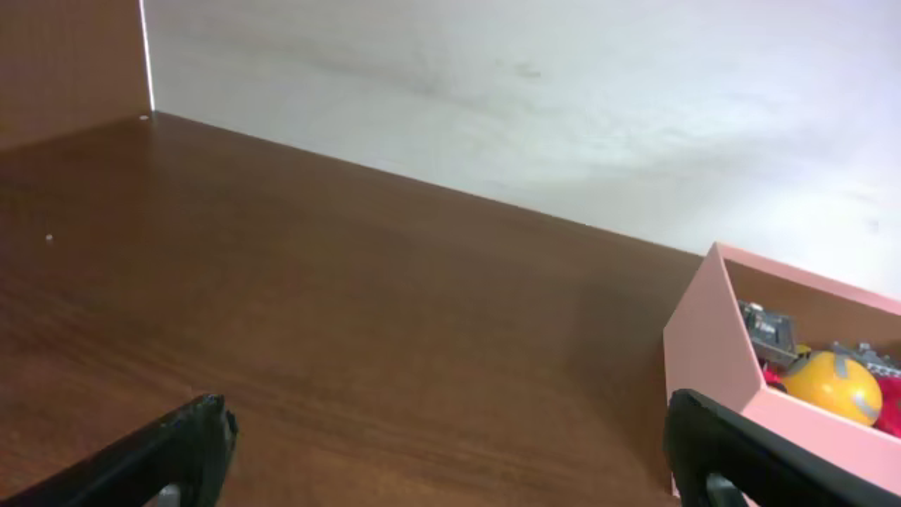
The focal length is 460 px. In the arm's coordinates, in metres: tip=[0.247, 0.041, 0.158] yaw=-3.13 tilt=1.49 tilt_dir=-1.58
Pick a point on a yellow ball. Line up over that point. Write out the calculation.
Yellow ball: pixel (827, 379)
Going straight down, the gripper lands: below the picture
Gap right in the picture ≈ 0.278 m
Gap up in the picture ≈ 0.154 m
Picture right, in the arm's axes = (cos(yaw), sin(yaw)) = (cos(-3.13), sin(-3.13)) = (-1.000, -0.012)
Picture up, in the arm's axes = (-sin(yaw), cos(yaw)) = (0.012, -1.000)
Move = gap right × picture right + gap up × picture up = 0.278 × (-1.000, -0.012) + 0.154 × (0.012, -1.000) = (-0.276, -0.157) m
New position = tip + move = (0.247, 0.041) + (-0.276, -0.157) = (-0.029, -0.116) m
Length of the move = √((-0.276)² + (-0.157)²) = 0.318 m
Lined up before the move (within 0.02 m)? 0.318 ≥ 0.02, so no
